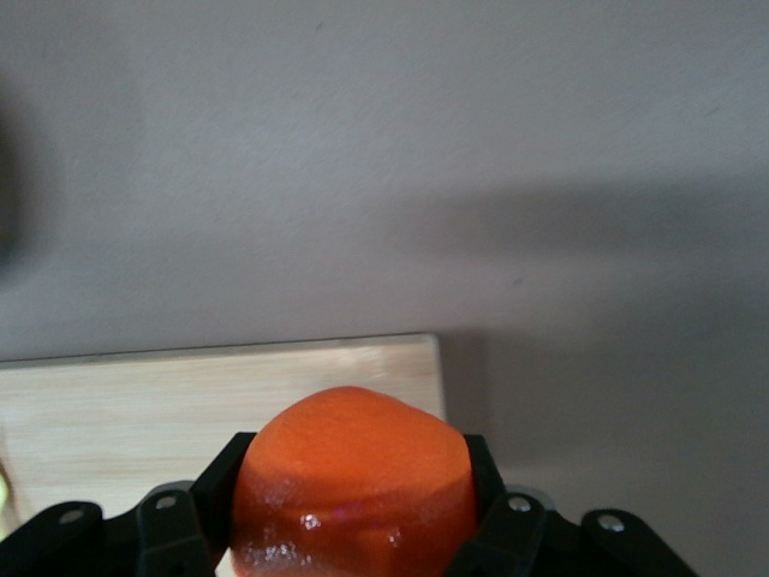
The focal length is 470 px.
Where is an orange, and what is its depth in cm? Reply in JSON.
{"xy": [349, 481], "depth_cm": 11.1}
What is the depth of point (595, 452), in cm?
23.6
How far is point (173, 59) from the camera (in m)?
0.22
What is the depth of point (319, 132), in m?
0.22
